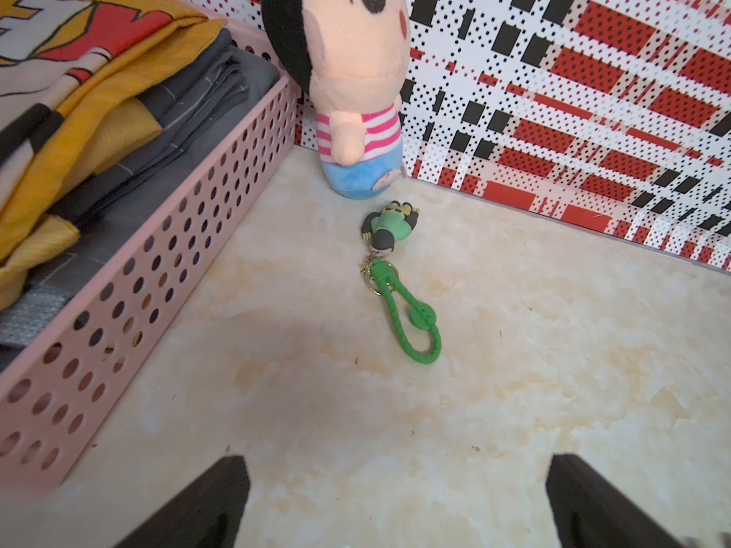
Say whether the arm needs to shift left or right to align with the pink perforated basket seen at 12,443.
left

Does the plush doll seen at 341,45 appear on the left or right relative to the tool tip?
left

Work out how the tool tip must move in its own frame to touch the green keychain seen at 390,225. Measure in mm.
6 millimetres to the left, 2 millimetres up and 221 millimetres forward

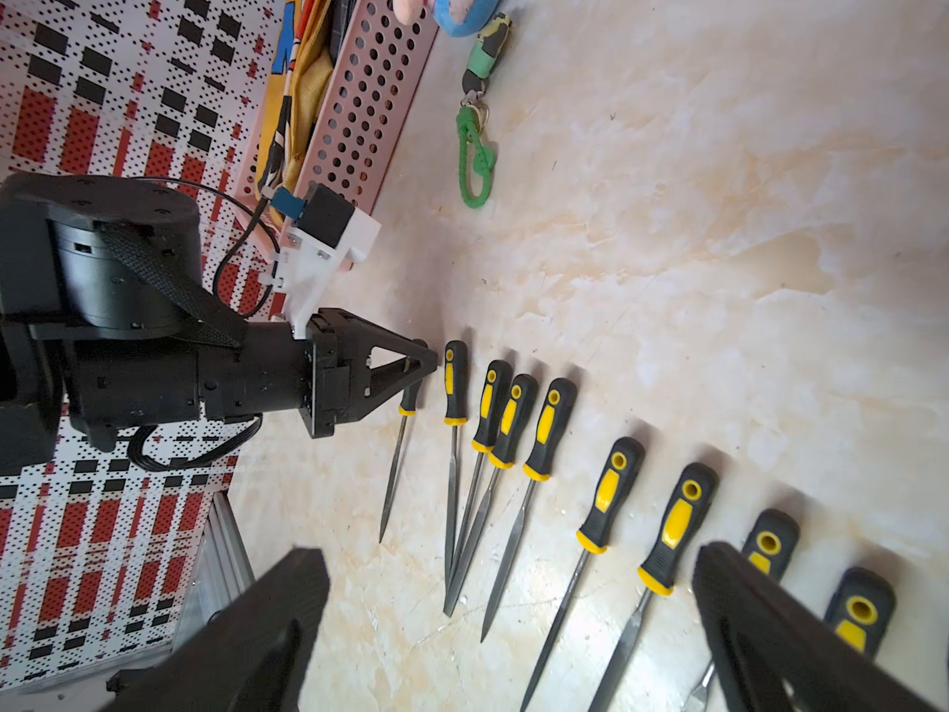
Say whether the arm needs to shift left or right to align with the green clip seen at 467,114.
left

